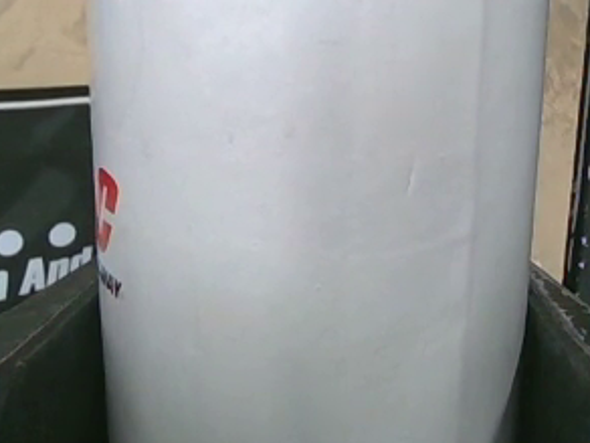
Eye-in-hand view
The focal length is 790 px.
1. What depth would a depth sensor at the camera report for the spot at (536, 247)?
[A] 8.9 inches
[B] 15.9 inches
B
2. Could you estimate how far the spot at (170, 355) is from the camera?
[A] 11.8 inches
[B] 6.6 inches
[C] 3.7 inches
C
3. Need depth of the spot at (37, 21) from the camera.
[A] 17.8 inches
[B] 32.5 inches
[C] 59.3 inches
A
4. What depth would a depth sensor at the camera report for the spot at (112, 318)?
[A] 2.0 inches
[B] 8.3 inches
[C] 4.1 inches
C
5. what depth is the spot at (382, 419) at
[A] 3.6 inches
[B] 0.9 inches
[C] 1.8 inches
A
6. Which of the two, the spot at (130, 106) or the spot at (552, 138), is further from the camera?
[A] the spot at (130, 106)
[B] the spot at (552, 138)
B
